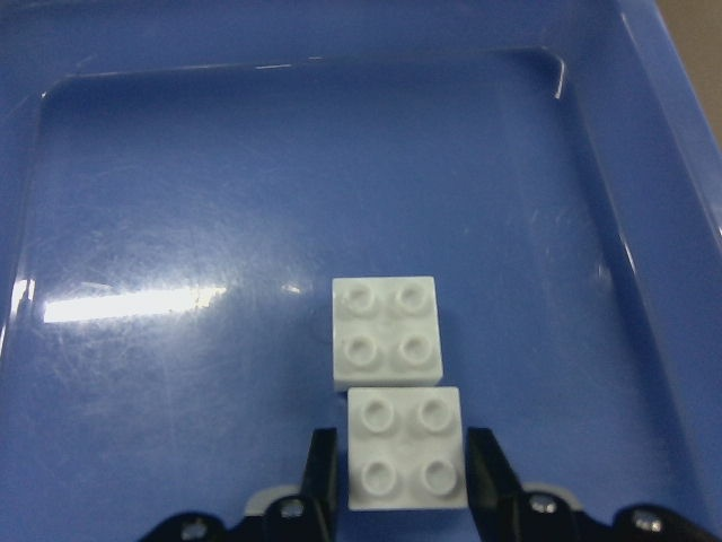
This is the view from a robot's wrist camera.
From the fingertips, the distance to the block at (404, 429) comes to 2.0 centimeters.
